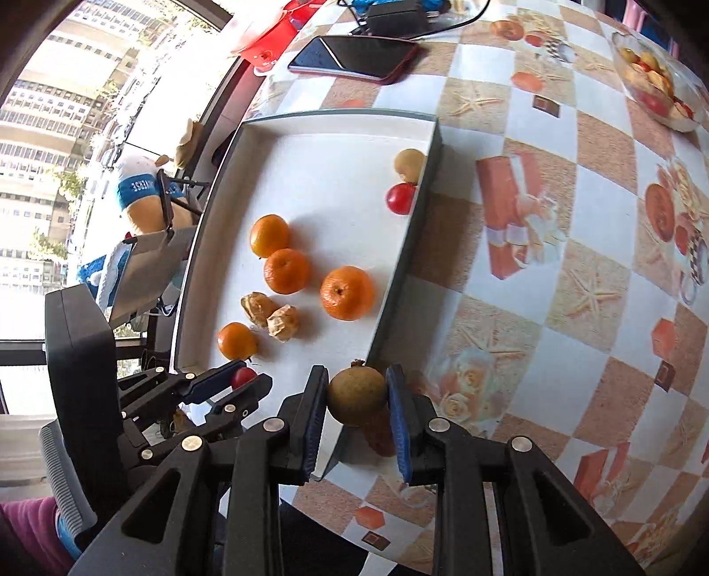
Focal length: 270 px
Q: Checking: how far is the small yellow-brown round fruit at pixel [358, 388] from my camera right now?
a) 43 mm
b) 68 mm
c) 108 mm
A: c
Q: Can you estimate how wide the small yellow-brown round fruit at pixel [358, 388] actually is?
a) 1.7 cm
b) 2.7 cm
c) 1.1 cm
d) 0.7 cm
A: b
